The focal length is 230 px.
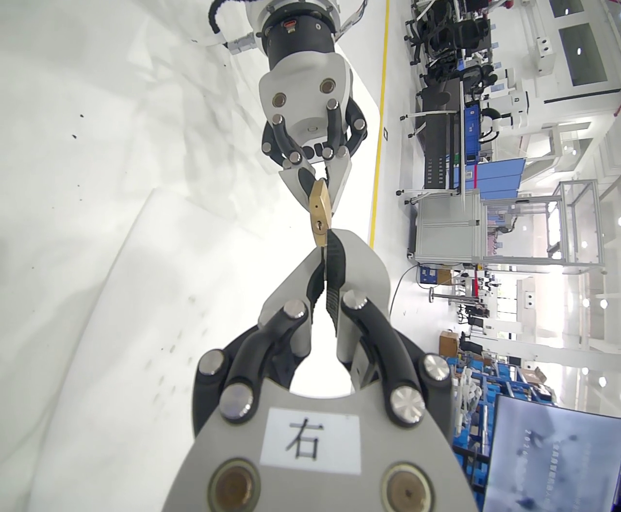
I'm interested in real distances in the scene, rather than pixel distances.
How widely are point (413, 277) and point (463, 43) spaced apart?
10.404ft

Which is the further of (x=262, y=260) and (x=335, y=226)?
(x=335, y=226)

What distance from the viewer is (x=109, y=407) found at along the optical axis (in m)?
0.180

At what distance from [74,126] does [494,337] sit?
7.008 meters

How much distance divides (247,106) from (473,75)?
13.635 ft

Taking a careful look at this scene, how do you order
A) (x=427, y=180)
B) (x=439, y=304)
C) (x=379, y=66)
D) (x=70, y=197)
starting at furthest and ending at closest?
(x=439, y=304) → (x=427, y=180) → (x=379, y=66) → (x=70, y=197)

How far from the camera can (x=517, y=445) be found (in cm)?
144.1

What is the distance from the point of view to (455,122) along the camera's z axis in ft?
8.408

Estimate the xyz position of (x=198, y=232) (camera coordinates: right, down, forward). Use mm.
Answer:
(-126, -11, 249)

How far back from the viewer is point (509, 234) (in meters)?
2.689

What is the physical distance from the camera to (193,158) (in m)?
0.246

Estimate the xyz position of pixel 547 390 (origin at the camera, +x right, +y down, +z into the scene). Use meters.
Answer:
(4.066, 2.602, 3.612)

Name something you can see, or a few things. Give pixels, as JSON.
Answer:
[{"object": "lock", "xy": [320, 214]}]

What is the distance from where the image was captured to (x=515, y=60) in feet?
15.362

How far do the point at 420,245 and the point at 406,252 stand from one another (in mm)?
219

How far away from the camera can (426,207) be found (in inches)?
118.12

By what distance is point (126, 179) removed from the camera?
20.0 cm

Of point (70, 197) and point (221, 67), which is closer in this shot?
point (70, 197)
